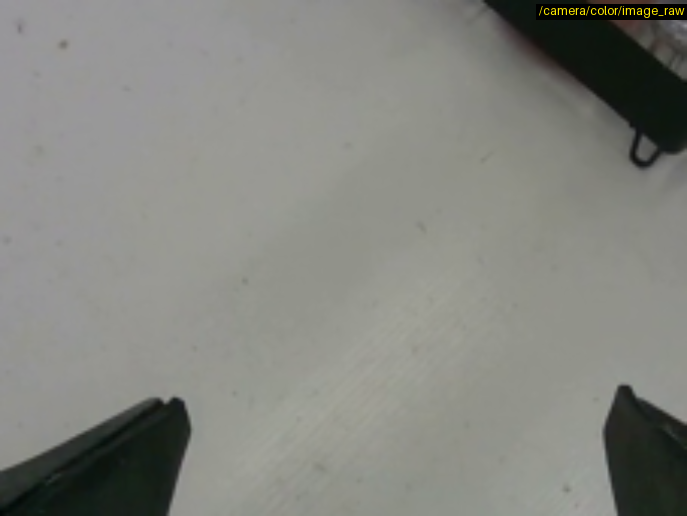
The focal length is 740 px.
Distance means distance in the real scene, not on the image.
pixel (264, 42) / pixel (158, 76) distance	66mm
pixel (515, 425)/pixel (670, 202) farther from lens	pixel (670, 202)
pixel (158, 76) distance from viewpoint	448mm
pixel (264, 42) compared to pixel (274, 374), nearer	pixel (274, 374)
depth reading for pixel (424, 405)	373mm
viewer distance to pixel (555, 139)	444mm
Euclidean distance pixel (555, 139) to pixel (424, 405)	185mm
